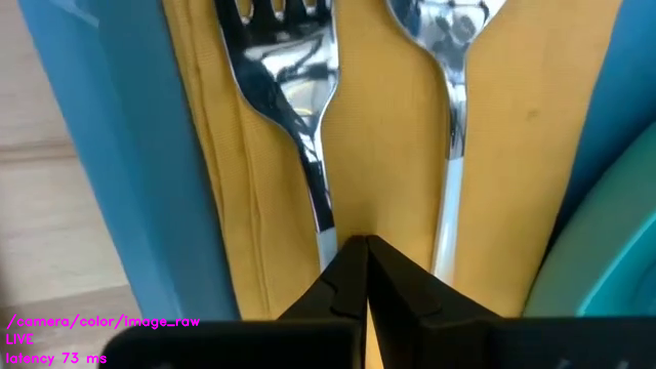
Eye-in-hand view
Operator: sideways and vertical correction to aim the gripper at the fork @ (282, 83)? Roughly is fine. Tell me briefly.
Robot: That's 2 centimeters to the left and 5 centimeters up.
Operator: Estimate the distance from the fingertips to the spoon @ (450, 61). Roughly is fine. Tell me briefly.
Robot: 6 centimeters, roughly.
